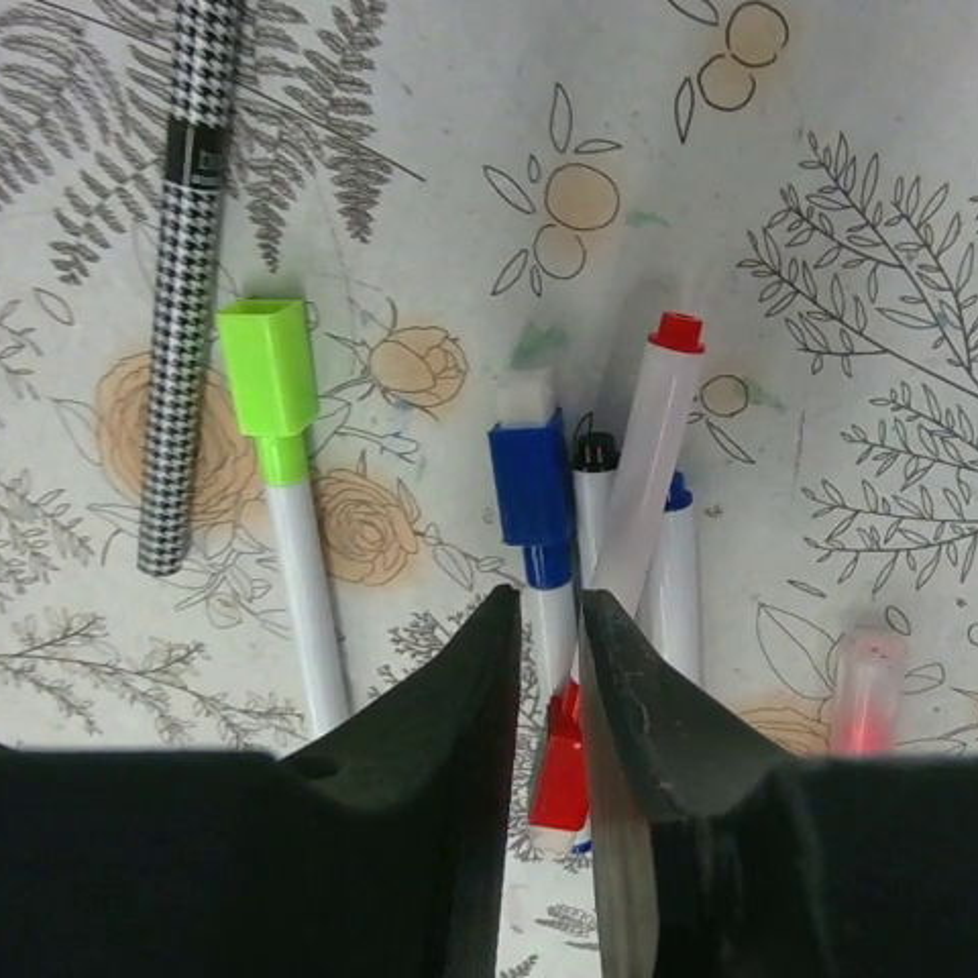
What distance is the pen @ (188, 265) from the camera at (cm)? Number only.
15.9

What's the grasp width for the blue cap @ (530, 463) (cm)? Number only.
1.3

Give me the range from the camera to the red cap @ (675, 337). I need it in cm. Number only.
14.6

